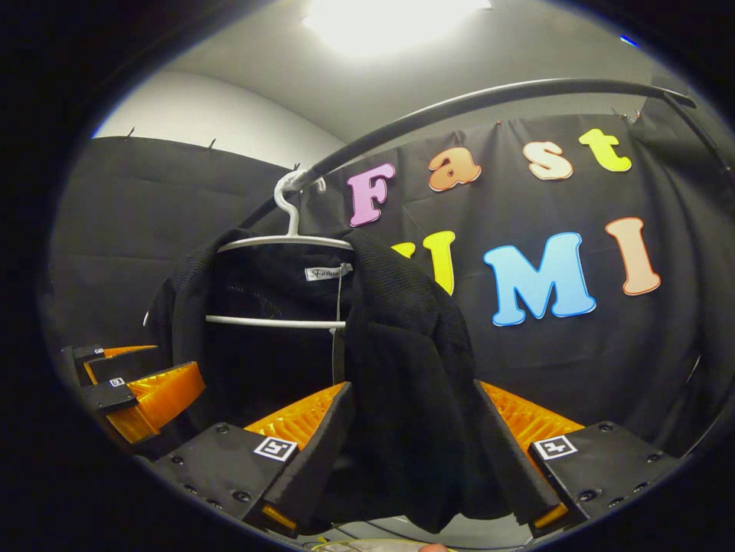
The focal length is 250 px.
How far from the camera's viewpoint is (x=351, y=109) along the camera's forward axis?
6.653 ft

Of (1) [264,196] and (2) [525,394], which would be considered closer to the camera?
(2) [525,394]

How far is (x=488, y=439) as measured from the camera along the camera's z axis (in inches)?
3.29

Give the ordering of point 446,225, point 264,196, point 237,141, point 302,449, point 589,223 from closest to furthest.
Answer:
point 302,449 < point 589,223 < point 446,225 < point 264,196 < point 237,141

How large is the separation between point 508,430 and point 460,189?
3.140 feet

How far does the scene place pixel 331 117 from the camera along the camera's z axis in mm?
2194

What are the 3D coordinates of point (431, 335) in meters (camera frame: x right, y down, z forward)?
(0.060, 0.065, 0.223)

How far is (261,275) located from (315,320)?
8.5 cm

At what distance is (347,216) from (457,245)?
0.57 meters

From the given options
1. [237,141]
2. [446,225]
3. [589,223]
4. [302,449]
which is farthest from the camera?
[237,141]

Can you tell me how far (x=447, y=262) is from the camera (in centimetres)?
82.6

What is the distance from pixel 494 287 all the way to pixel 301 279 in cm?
65.0

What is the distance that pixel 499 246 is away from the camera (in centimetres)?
72.3

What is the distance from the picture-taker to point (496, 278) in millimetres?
708

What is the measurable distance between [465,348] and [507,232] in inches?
25.52

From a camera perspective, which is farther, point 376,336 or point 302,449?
point 376,336

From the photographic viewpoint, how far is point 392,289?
0.23 m

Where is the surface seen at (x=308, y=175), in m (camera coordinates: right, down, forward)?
(-0.069, -0.123, 0.246)

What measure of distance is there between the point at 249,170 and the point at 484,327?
1474 mm

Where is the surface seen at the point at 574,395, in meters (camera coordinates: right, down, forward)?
(0.632, 0.438, 0.476)

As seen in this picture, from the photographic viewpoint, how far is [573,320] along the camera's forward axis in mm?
534

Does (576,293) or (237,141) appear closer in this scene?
(576,293)

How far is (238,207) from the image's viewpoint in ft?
3.60
